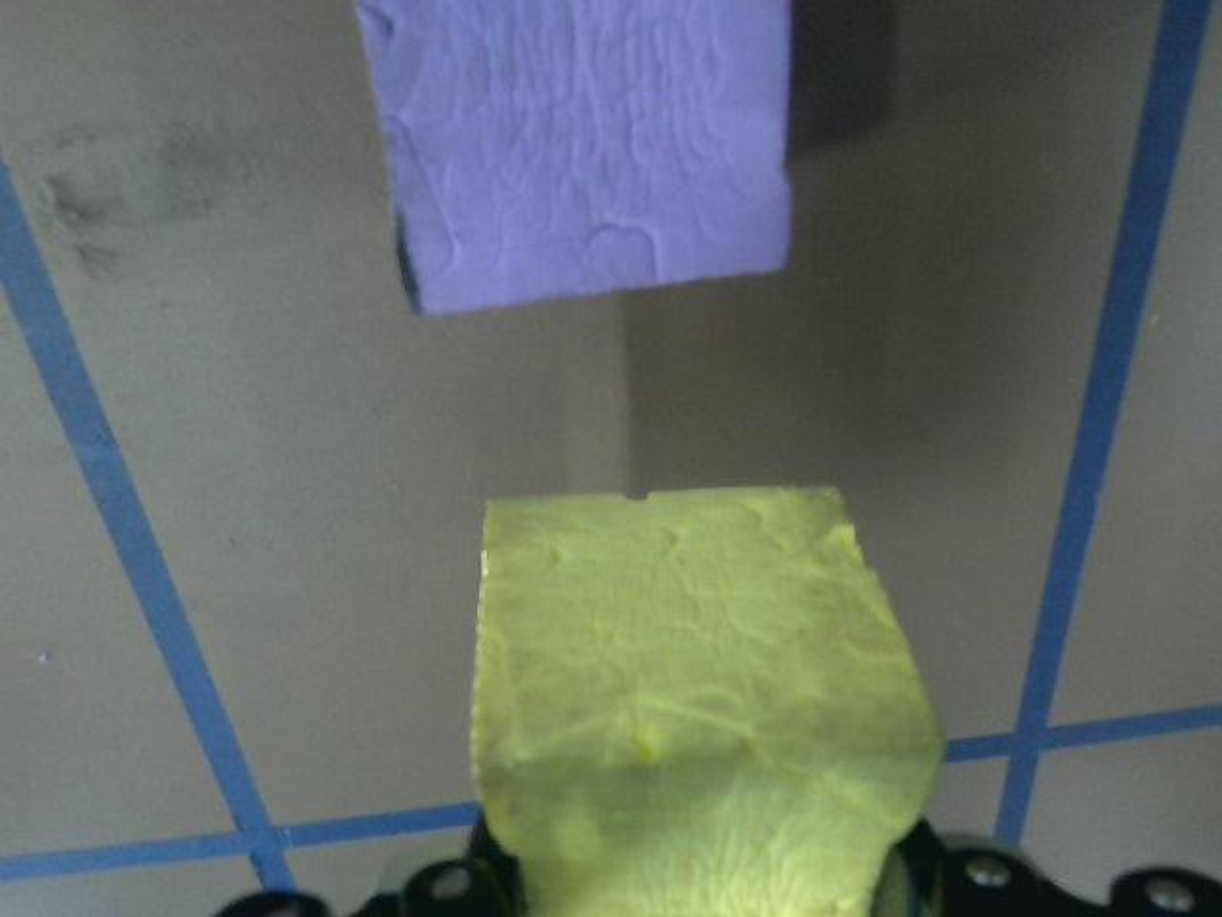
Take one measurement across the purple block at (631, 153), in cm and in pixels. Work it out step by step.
Physical size ≈ 5.5 cm
Edge pixels: (388, 156), (783, 152)
Size in pixels = √((783 − 388)² + (156 − 152)²) = 395 px
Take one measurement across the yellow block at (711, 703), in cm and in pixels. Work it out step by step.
Physical size ≈ 6.3 cm
Edge pixels: (474, 703), (928, 703)
Size in pixels = 928 − 474 = 454 px
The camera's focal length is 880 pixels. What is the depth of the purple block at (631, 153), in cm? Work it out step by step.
Distance from the camera = focal length × physical size / size in pixels = 880 × 5.5 / 395 = 12.3 cm
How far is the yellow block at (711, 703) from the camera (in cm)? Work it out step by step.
Distance from the camera = focal length × physical size / size in pixels = 880 × 6.3 / 454 = 12.2 cm
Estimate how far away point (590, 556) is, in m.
0.150
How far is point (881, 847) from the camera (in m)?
0.126
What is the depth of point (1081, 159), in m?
0.188
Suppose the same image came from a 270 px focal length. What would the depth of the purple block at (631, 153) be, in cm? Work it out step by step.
Distance from the camera = focal length × physical size / size in pixels = 270 × 5.5 / 395 = 3.8 cm
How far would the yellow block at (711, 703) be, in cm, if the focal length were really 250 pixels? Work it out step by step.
Distance from the camera = focal length × physical size / size in pixels = 250 × 6.3 / 454 = 3.5 cm
